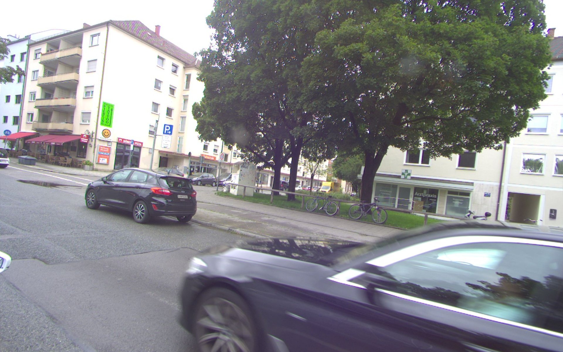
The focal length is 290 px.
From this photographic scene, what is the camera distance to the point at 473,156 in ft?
78.2

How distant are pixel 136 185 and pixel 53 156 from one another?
30.9m

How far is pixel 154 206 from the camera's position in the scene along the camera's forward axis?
301 inches

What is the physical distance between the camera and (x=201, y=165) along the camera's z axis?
40.3 metres

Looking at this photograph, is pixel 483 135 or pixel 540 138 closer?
pixel 483 135

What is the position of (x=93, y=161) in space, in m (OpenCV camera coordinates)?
(-19.62, -2.27, 30.03)

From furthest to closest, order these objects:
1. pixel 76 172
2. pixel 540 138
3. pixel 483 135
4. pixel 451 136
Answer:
pixel 76 172, pixel 540 138, pixel 451 136, pixel 483 135

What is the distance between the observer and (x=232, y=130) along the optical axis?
61.5 feet

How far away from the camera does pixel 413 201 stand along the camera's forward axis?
25.7 m

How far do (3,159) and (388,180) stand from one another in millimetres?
29576

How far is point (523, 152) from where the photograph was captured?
22183mm

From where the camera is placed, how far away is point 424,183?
24.6m

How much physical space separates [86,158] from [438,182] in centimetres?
3456

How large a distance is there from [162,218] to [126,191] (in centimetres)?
143

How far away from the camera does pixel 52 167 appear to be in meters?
27.3

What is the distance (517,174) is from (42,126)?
4939 cm

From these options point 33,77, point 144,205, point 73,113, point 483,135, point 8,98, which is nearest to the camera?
point 144,205

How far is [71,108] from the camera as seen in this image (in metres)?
33.1

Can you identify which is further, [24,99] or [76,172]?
[24,99]

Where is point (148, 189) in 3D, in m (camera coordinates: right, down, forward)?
(-3.69, 0.14, 7.94)

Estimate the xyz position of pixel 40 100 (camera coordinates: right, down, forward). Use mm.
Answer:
(-30248, -10035, 36099)

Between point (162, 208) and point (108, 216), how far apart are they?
187 cm
